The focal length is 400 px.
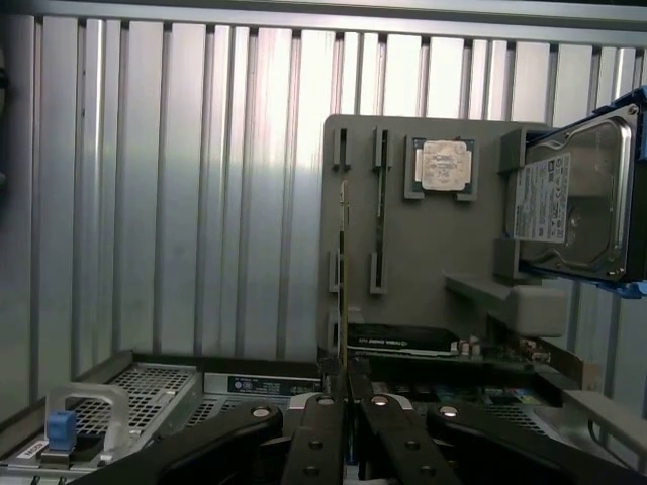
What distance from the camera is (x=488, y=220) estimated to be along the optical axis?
0.36 m

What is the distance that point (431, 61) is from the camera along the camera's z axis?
0.37m

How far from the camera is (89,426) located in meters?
0.26

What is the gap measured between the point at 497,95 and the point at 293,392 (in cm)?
33.3

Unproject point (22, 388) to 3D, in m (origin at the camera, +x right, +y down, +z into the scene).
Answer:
(-0.288, 0.136, 0.379)

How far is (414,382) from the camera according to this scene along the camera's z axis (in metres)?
0.36

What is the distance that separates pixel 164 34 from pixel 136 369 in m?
0.31

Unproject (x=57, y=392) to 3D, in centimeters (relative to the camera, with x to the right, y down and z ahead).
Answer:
(-16.2, 8.9, 24.0)

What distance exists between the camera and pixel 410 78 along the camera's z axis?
1.204 feet

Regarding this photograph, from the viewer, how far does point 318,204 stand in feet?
1.22

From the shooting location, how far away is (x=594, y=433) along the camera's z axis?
0.981 ft

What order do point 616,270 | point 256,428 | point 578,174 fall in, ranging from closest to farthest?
point 256,428 → point 616,270 → point 578,174

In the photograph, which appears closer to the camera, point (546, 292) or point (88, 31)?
point (546, 292)

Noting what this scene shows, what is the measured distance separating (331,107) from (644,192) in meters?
0.25

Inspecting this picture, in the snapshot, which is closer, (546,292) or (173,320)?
(546,292)

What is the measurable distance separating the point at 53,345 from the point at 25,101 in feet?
0.76

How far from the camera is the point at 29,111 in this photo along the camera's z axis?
1.201ft

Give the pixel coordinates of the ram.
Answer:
[344,263]
